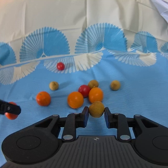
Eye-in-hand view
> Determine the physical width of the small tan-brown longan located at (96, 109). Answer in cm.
2.3 cm.
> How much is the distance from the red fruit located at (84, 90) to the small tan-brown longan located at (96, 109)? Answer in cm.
10.1 cm.
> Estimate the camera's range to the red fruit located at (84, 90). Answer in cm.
22.0 cm.
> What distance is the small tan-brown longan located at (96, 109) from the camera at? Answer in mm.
125 mm.
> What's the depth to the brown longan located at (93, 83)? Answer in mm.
241 mm.
